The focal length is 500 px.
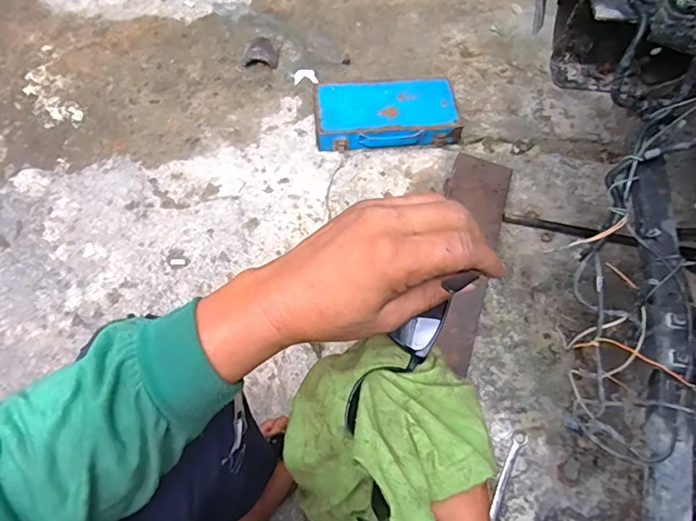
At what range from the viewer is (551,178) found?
1.055 metres

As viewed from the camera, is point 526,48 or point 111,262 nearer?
point 111,262

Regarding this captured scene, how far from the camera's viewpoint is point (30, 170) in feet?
3.396

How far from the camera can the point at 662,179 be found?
0.638m

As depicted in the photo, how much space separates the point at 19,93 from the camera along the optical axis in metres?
1.138

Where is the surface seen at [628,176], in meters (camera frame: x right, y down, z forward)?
(0.356, -0.107, 0.639)

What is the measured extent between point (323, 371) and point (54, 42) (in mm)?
1255

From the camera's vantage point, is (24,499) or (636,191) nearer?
(24,499)

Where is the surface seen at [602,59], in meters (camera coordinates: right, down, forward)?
(0.349, -0.275, 0.687)

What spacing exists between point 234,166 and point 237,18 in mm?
488

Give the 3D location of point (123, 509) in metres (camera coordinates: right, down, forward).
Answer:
(-0.141, 0.157, 0.313)

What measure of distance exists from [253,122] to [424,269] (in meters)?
0.946

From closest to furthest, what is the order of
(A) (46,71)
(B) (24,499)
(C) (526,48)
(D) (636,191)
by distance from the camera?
(B) (24,499) → (D) (636,191) → (A) (46,71) → (C) (526,48)

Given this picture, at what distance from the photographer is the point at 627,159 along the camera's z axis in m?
0.643

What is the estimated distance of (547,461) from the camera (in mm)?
804

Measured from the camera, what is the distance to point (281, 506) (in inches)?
30.39

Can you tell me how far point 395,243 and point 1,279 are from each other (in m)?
0.944

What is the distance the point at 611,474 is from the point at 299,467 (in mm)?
646

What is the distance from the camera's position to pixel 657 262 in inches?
23.44

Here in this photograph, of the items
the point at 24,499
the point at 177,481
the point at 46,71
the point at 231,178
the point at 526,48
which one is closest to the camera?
the point at 24,499

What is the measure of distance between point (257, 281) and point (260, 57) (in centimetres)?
103.0

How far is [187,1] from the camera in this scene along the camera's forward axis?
1.309 m

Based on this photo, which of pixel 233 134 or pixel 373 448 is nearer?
pixel 373 448
